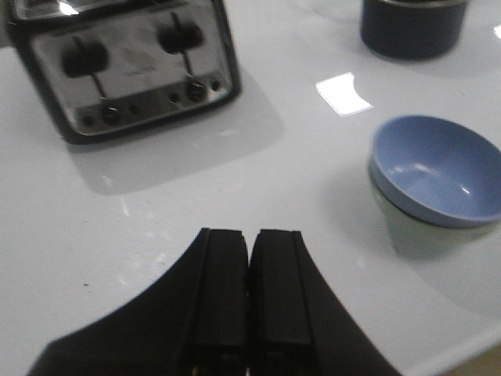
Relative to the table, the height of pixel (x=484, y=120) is 0.0 centimetres.
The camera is 34.1 centimetres above the table.
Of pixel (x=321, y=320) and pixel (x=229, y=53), pixel (x=321, y=320) is higher.
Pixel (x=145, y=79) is 8.2 centimetres above the table.
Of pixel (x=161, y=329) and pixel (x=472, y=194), pixel (x=472, y=194) is lower.
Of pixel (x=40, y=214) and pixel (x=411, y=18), pixel (x=40, y=214) is lower.
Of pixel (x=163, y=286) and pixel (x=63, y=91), pixel (x=63, y=91) is lower.
